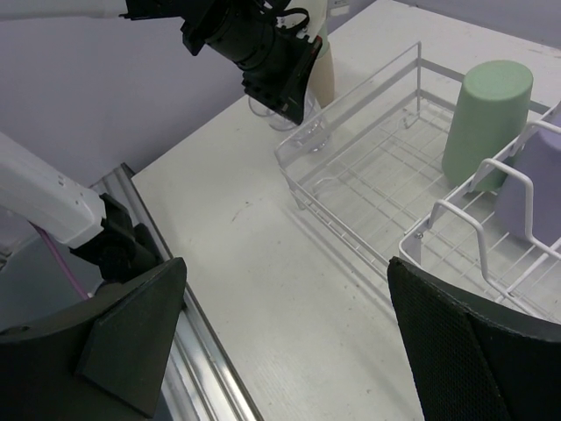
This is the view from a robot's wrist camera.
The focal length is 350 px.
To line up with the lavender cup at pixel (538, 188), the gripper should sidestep right.
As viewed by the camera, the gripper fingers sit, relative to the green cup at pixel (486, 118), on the left.
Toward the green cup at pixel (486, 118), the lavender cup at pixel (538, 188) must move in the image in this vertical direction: up.
